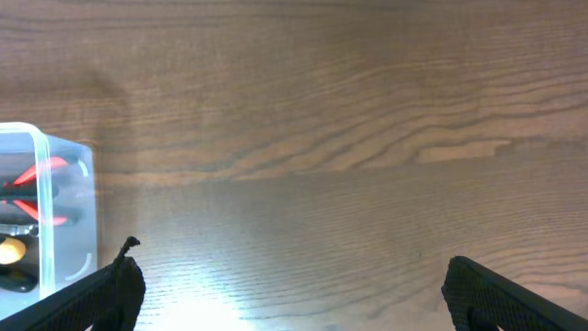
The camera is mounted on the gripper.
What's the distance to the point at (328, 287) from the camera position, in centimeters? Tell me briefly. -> Around 37.3 cm.
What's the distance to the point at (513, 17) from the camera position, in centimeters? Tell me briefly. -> Around 40.0 cm.
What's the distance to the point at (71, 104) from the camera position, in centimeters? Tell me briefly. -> Around 37.2 cm.
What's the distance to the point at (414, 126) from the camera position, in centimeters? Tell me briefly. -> Around 38.7 cm.
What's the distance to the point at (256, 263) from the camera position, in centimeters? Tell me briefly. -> Around 37.2 cm.
